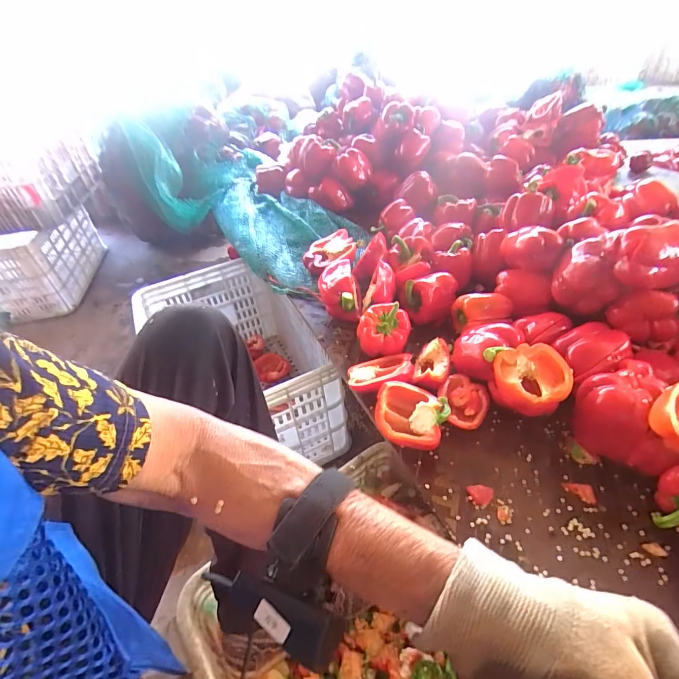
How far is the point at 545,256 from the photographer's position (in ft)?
2.07

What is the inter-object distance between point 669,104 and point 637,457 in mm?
2074

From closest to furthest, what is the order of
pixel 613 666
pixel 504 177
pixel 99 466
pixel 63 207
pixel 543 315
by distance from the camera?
pixel 613 666 → pixel 99 466 → pixel 543 315 → pixel 504 177 → pixel 63 207

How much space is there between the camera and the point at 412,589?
0.21 meters

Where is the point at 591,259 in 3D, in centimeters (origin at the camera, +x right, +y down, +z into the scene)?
(36.2, -11.5, 56.3)

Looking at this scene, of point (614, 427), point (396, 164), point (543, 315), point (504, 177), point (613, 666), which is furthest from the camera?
point (396, 164)

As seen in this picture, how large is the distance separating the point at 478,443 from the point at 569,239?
356 mm

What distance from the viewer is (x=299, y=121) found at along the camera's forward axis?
2.32 m

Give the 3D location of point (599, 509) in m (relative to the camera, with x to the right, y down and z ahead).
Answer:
(0.290, 0.189, 0.437)

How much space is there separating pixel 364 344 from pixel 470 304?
181 millimetres

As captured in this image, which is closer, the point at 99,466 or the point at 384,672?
the point at 99,466

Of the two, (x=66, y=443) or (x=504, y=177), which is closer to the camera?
(x=66, y=443)

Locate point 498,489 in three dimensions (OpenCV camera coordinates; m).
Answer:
(0.187, 0.177, 0.461)

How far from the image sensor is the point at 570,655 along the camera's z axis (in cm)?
16.9

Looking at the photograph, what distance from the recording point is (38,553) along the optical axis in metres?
0.17

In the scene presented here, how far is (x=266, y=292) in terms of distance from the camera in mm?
1157

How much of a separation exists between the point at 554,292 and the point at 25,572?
2.166 ft

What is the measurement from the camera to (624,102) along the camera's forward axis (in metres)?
1.87

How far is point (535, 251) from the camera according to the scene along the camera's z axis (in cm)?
63.4

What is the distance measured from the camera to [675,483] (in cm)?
40.1

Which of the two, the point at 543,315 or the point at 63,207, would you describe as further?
the point at 63,207

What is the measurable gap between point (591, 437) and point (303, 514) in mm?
406

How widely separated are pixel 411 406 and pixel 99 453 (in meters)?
0.39
